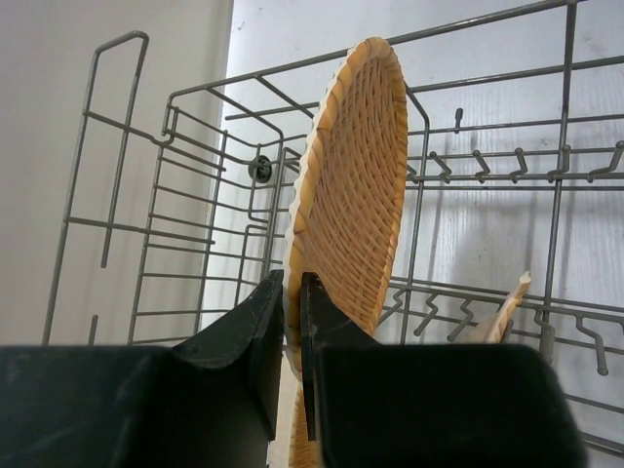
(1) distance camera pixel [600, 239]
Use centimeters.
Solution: 30.5cm.
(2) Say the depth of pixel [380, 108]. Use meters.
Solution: 0.209m.
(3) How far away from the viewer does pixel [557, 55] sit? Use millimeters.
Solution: 344mm.
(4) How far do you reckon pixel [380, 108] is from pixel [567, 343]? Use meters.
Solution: 0.243m.
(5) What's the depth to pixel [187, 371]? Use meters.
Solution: 0.040m.
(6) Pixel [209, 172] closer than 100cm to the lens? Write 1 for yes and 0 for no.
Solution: 1
